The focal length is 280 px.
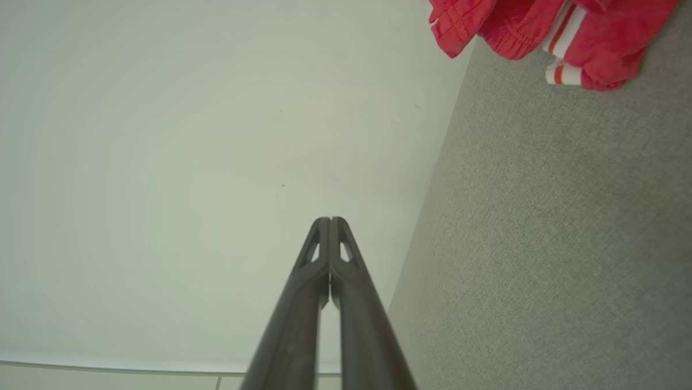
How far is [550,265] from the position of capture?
0.560 feet

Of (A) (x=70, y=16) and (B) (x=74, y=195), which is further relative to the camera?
(B) (x=74, y=195)

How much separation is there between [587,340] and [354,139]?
0.442m

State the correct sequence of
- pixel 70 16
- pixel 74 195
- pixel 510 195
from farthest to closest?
pixel 74 195 → pixel 70 16 → pixel 510 195

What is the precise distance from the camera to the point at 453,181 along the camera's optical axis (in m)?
0.324

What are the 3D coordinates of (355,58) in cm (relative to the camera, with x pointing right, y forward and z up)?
(1.4, 45.5, 21.5)

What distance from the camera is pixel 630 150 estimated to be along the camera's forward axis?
0.131 m

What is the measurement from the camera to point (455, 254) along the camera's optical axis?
29.6 centimetres

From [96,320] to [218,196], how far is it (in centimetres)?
69.5

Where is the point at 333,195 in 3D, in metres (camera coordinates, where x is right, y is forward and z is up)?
(-0.027, 0.592, 0.001)

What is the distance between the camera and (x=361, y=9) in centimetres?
42.1

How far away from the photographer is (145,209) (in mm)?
613

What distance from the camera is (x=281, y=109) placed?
50.1cm

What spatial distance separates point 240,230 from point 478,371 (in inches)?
22.02

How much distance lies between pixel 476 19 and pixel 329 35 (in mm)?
338

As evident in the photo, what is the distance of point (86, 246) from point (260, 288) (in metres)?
0.447

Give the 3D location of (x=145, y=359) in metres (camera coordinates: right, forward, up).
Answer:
(-0.740, 0.946, -0.605)

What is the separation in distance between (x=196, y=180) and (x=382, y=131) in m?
0.394

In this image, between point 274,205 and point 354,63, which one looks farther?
point 274,205

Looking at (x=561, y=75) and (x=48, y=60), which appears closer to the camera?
(x=561, y=75)

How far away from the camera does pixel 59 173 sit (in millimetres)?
559

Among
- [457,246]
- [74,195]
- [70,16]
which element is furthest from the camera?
[74,195]

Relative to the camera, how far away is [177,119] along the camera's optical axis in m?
0.512
